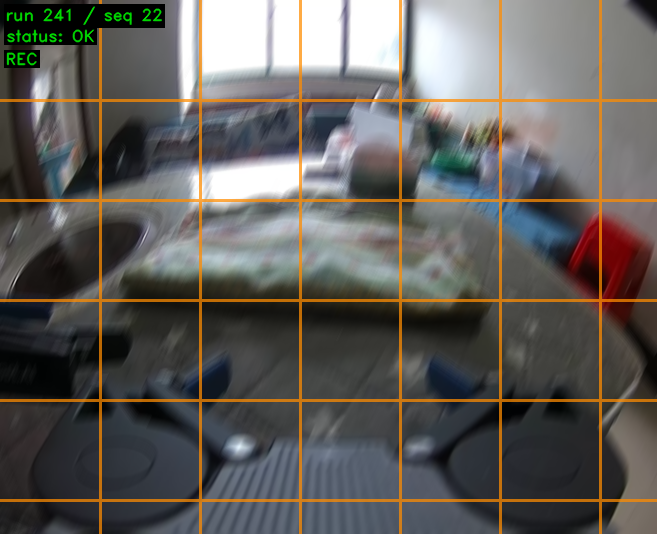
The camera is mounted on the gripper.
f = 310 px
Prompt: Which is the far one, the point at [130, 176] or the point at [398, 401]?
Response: the point at [130, 176]

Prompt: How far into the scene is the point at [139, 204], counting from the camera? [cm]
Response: 44.7 centimeters

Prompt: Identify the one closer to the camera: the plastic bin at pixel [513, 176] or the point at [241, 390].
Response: the point at [241, 390]

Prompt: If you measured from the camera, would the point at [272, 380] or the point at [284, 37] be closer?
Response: the point at [272, 380]

